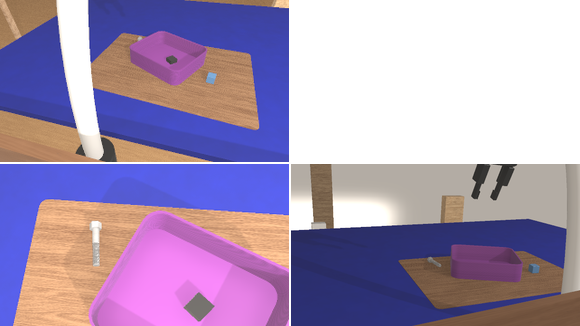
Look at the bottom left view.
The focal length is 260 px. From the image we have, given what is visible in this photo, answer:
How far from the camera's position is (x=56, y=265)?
433 millimetres

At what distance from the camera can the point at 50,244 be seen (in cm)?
44.6

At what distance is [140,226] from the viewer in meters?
0.396

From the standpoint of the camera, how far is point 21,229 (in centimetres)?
45.6

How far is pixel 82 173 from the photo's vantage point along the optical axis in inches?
19.70

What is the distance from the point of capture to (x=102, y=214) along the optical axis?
469 mm

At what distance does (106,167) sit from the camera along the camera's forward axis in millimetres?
506

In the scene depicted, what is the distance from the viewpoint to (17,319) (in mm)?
397
